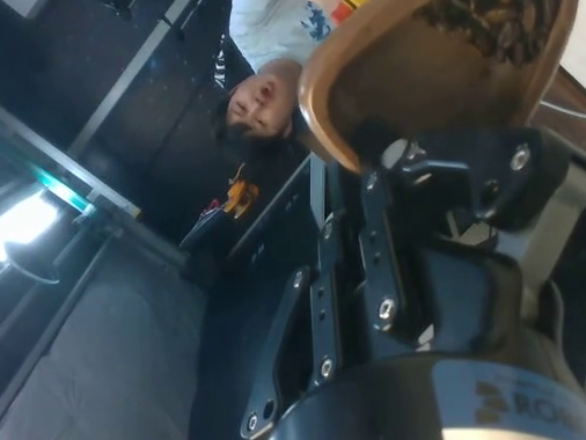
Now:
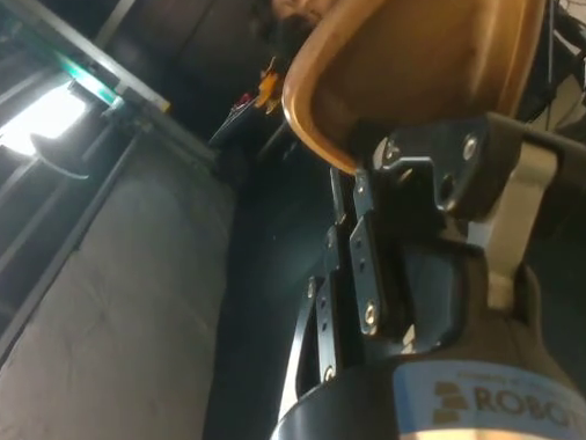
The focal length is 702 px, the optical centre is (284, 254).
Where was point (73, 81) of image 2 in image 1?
[45, 190]
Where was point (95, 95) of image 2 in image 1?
[67, 203]
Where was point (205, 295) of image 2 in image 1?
[175, 397]
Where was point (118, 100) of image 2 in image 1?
[90, 207]
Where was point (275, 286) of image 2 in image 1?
[245, 385]
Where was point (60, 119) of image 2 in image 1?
[32, 226]
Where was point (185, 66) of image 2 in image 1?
[156, 174]
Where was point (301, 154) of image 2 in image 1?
[269, 255]
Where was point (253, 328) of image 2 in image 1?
[224, 428]
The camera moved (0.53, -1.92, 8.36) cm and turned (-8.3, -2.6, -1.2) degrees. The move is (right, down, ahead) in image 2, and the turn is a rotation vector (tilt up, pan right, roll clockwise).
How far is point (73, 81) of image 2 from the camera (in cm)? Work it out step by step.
In image 1: (45, 190)
Lens distortion: small
Corrected for the turn = (45, 190) rotated by (8.3, 2.6, 1.2) degrees = (77, 82)
Shift in x = 77 - 73 = 4 px, too small to triangulate
Depth ≈ 433.9 cm
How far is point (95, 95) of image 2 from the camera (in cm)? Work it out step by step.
In image 1: (67, 203)
Lens distortion: small
Corrected for the turn = (67, 203) rotated by (8.3, 2.6, 1.2) degrees = (99, 96)
Shift in x = 99 - 95 = 4 px, too small to triangulate
Depth ≈ 438.9 cm
